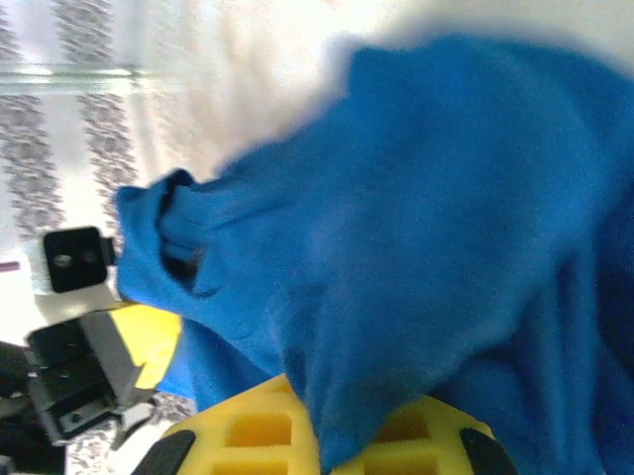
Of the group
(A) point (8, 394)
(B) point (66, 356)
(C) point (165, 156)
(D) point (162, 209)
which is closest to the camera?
(D) point (162, 209)

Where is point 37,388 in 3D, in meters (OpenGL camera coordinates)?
(-0.166, -0.087, -0.228)

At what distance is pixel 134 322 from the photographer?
0.217m

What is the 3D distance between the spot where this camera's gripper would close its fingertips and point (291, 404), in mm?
22

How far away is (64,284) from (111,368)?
0.233 feet

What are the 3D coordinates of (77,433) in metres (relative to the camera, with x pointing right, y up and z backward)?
(-0.142, -0.114, -0.229)

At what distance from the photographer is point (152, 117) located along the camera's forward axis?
655mm

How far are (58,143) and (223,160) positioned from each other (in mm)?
538

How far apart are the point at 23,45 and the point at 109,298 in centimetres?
59.2

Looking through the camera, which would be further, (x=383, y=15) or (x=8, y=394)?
(x=8, y=394)

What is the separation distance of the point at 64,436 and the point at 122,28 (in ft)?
2.068

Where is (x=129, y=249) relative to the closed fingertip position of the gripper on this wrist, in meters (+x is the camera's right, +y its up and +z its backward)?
(-0.093, 0.031, -0.098)

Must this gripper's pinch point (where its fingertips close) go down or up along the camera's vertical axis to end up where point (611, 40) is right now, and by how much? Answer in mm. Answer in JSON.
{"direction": "up", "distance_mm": 77}

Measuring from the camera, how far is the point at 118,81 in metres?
0.737

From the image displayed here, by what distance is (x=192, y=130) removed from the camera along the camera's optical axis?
1.364 feet

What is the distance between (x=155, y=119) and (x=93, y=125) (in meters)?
0.187

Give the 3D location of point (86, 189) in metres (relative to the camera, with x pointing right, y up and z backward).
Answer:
(-0.425, 0.096, -0.712)

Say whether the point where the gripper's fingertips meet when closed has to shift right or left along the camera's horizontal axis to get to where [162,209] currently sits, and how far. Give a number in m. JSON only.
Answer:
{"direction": "left", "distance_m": 0.071}

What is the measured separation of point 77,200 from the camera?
70.4 centimetres

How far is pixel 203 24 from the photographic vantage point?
1.017 feet

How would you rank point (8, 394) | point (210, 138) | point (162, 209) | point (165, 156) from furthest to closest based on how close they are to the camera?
1. point (165, 156)
2. point (210, 138)
3. point (8, 394)
4. point (162, 209)

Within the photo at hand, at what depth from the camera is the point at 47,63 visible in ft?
2.202

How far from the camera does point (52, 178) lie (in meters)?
0.690

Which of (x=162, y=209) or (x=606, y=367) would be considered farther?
(x=162, y=209)

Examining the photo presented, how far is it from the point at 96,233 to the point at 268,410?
24.8 centimetres

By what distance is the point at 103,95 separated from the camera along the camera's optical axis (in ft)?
2.423

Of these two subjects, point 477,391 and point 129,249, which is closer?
point 477,391
